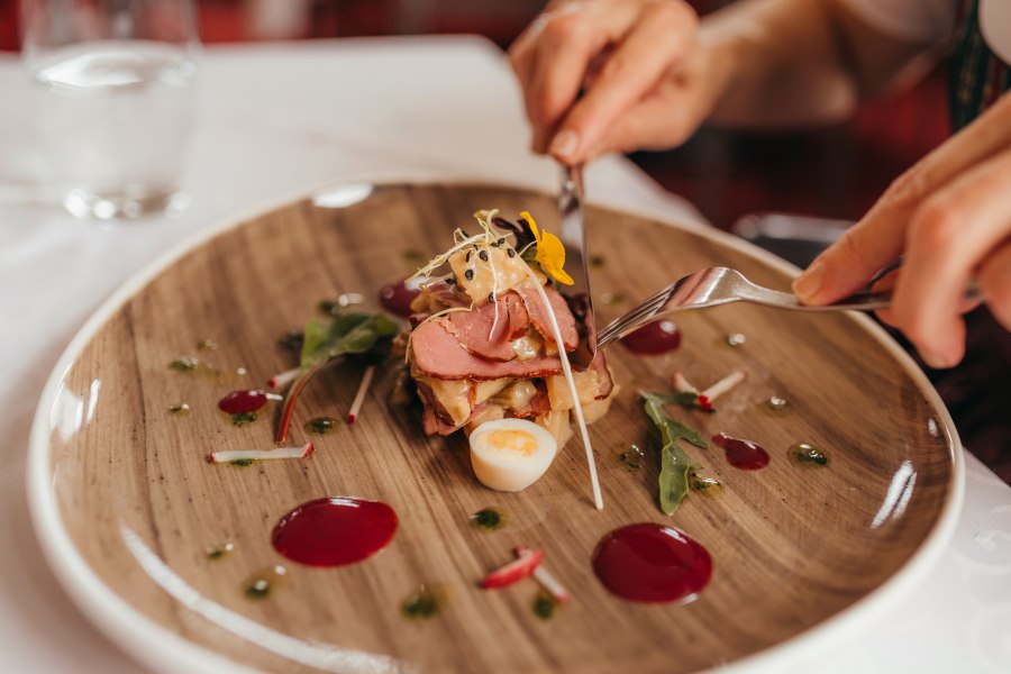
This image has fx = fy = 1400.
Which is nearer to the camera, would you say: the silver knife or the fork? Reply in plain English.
Between the silver knife and the fork, the one that comes first in depth is the fork.
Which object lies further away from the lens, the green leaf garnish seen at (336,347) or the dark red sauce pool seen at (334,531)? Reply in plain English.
Between the green leaf garnish seen at (336,347) and the dark red sauce pool seen at (334,531), the one lying at greater depth is the green leaf garnish.
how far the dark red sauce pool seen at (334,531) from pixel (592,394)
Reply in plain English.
The actual distance between the dark red sauce pool seen at (334,531) and pixel (592,394) is close to 0.093 m.
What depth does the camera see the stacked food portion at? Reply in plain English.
The depth of the stacked food portion is 0.422 m.
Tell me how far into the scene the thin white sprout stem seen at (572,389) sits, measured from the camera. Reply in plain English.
The thin white sprout stem seen at (572,389) has a depth from the camera of 0.416 m.
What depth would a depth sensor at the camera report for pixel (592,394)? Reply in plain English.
Pixel (592,394) lies at roughly 0.427 m from the camera.
